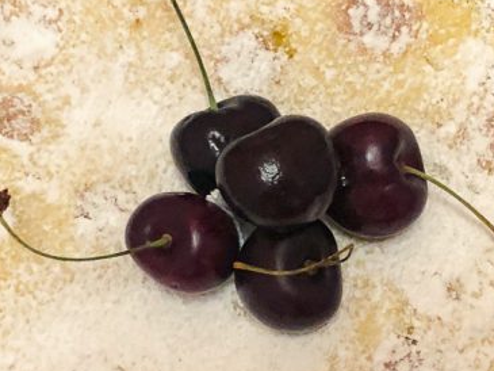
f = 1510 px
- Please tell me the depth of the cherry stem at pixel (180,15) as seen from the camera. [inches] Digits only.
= 11.8
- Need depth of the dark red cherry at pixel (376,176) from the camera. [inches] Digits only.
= 11.7
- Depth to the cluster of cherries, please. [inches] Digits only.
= 11.3
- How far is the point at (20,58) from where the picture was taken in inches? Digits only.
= 12.5
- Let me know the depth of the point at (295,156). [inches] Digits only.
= 11.3
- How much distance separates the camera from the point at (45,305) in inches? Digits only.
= 12.4
